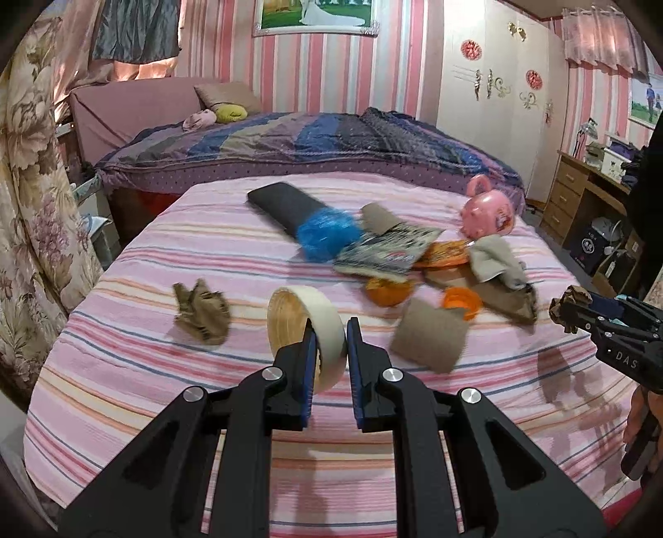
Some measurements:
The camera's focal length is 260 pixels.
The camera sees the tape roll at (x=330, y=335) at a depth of 10.7 centimetres.
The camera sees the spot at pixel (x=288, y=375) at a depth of 7.8 centimetres.
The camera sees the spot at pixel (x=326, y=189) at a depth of 42.7 centimetres.
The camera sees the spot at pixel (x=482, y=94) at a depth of 160.4 centimetres.
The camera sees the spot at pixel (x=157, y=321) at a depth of 19.5 centimetres.
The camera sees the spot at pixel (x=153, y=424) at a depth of 4.5 centimetres.
